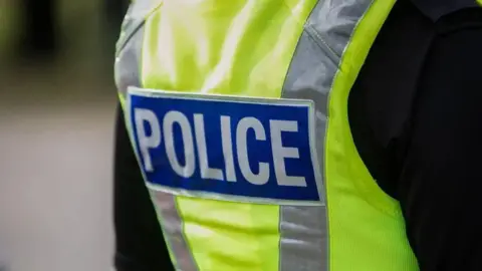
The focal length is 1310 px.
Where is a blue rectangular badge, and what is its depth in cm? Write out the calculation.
Position in the image: (226, 146)
Endpoints: (130, 127), (318, 164)
Span in pixels = √((318 - 130)² + (164 - 127)²) = 192 px
Real span ≈ 21.5 cm
Distance from the camera = focal length · real span / span in pixels = 1310 · 21.5 / 192 = 146.7 cm
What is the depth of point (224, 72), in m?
1.443
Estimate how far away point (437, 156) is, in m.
1.321
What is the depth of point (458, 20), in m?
1.312
